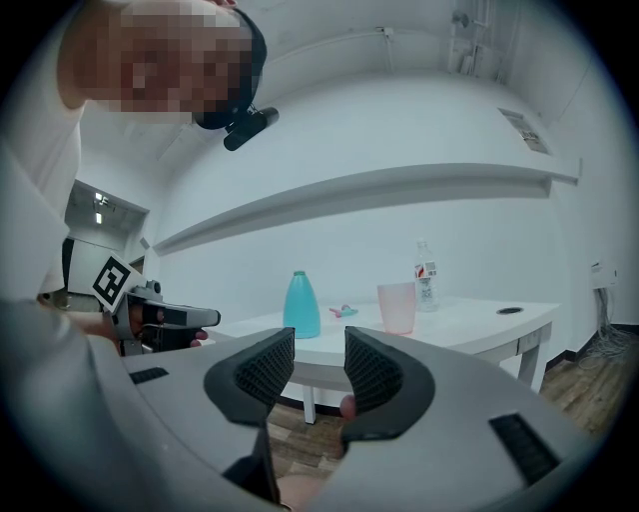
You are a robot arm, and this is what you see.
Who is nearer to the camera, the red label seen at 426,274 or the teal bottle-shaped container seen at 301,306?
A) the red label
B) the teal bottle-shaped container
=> B) the teal bottle-shaped container
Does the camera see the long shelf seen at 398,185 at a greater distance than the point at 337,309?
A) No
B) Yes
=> B) Yes
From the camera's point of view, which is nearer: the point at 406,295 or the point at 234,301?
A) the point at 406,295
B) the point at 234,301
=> A) the point at 406,295
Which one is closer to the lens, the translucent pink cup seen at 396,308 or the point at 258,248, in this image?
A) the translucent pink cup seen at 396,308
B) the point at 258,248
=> A) the translucent pink cup seen at 396,308
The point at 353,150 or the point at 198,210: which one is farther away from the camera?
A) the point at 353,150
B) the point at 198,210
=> B) the point at 198,210
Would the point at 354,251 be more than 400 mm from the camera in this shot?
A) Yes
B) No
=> A) Yes
